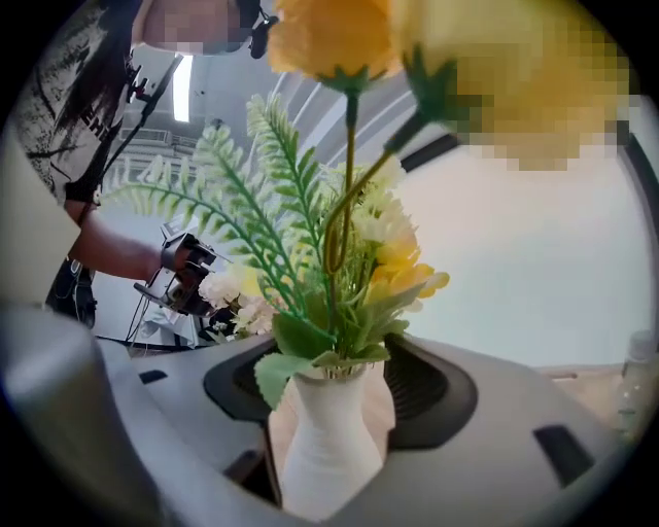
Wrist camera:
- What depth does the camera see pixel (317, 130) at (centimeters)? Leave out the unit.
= 85.7
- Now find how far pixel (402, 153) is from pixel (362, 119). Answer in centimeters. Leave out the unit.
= 32.6
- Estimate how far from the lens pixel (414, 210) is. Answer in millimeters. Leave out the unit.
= 849
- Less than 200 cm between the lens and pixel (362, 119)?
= Yes.
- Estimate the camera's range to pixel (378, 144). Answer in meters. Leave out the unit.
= 0.735
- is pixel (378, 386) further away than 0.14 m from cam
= Yes.
